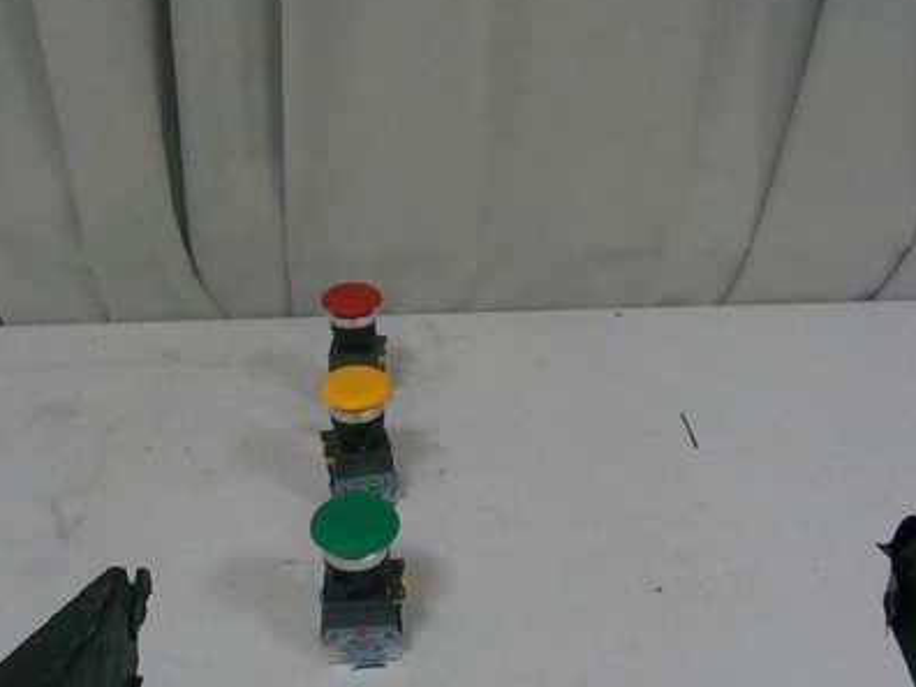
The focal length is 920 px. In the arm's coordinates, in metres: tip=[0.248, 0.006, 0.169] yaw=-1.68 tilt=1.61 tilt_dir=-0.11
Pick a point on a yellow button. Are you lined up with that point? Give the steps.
Yellow button: at (359, 431)
Going straight down, the gripper lands: below the picture
Error right in the picture ~ -0.038 m
Error up in the picture ~ 0.335 m
Picture right, in the arm's axes = (cos(yaw), sin(yaw)) = (cos(-1.68), sin(-1.68)) = (-0.109, -0.994)
Picture up, in the arm's axes = (-sin(yaw), cos(yaw)) = (0.994, -0.109)
Move = error right * picture right + error up * picture up = -0.038 * (-0.109, -0.994) + 0.335 * (0.994, -0.109) = (0.337, 0.001) m
Goal = tip + move = (0.248, 0.006) + (0.337, 0.001) = (0.585, 0.007) m
Distance to move = sqrt(0.337**2 + 0.001**2) = 0.337 m
Lined up (within 0.02 m)? 0.337 >= 0.02, so no
